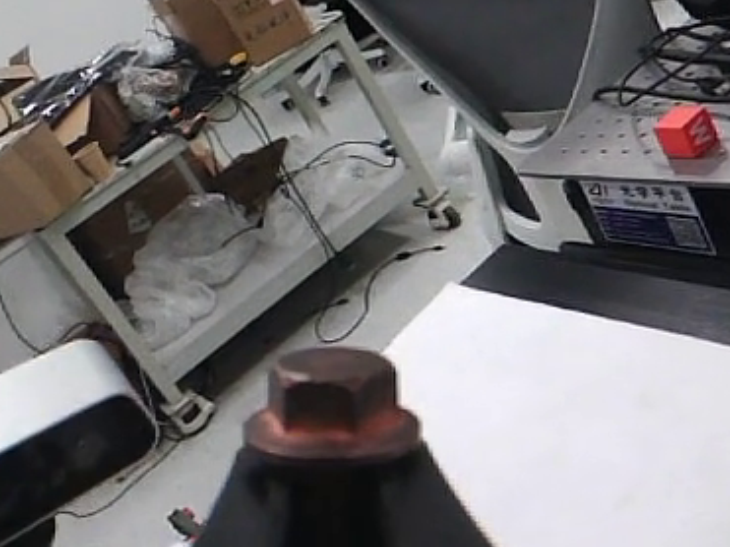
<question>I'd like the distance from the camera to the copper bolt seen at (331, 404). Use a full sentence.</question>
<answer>The range from the camera to the copper bolt seen at (331, 404) is 10.5 centimeters.</answer>
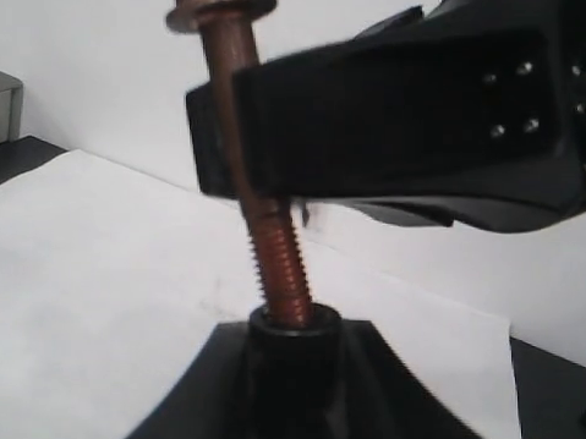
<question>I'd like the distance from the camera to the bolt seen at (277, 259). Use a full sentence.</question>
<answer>The range from the camera to the bolt seen at (277, 259) is 10.9 centimeters.</answer>
